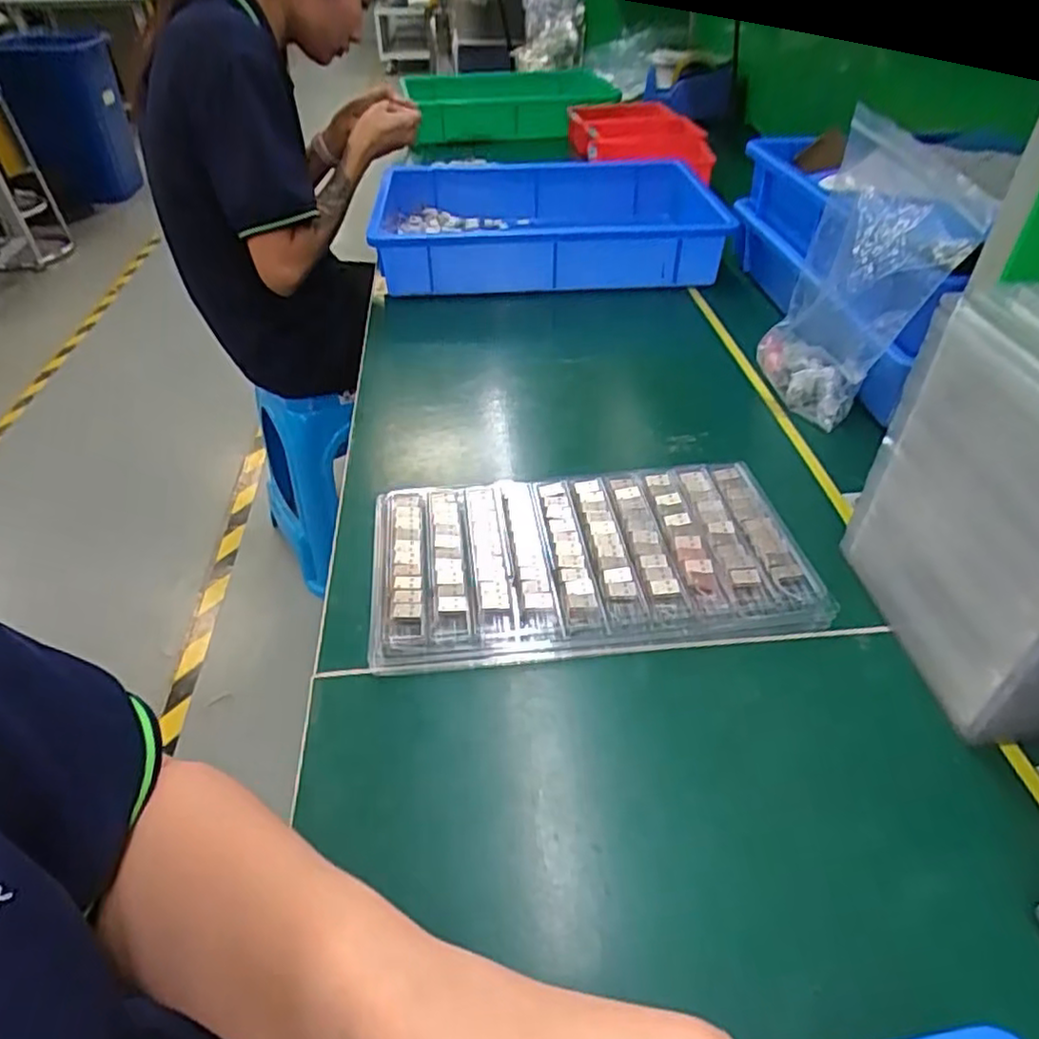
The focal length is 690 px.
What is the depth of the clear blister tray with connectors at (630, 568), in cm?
48.9
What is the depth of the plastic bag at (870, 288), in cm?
58.4
